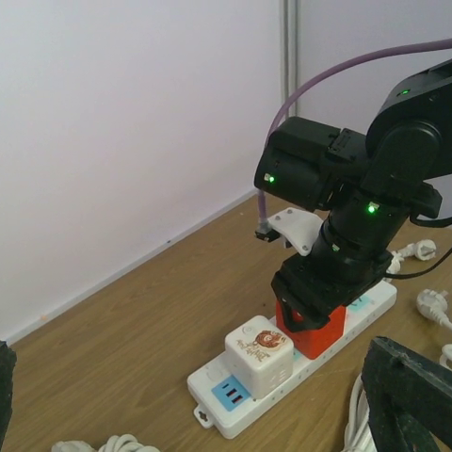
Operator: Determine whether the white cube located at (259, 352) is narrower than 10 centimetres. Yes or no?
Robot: yes
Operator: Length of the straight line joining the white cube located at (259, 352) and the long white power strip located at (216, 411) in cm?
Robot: about 8.3 centimetres
